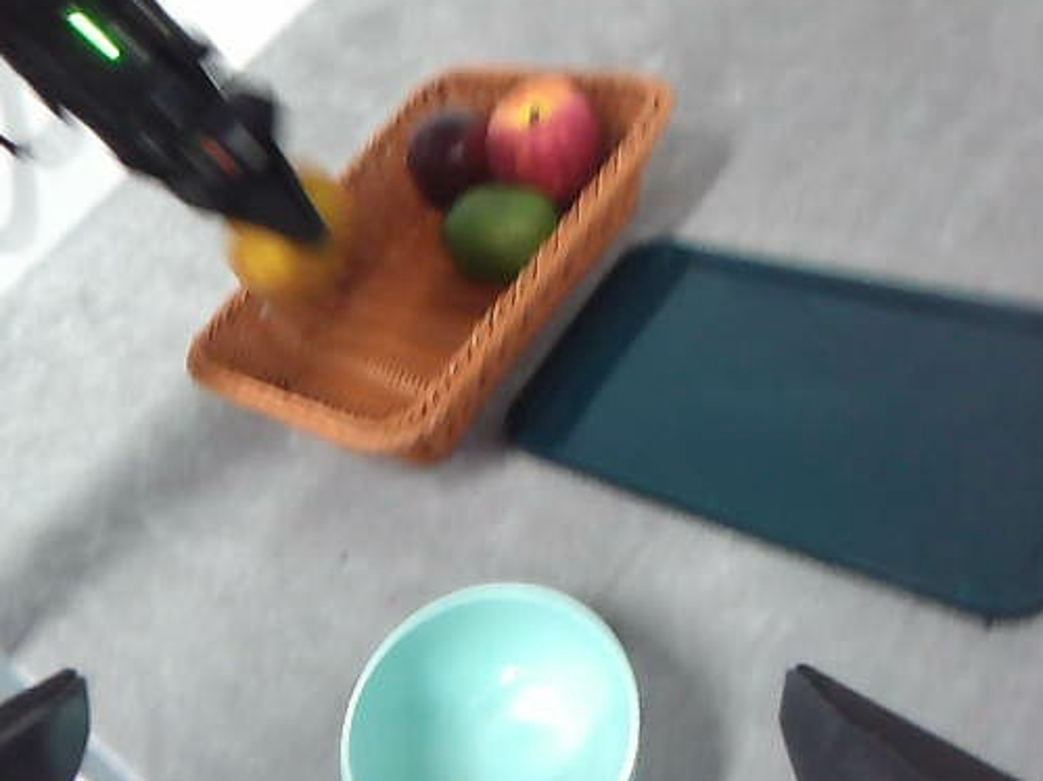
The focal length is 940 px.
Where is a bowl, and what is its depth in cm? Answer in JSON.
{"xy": [490, 740], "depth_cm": 41.1}
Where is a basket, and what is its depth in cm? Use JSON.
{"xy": [387, 368], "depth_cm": 56.8}
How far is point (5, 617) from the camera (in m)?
0.578
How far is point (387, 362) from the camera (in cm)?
57.1
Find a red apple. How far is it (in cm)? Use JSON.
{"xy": [546, 130], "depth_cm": 53.6}
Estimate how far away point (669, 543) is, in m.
0.443
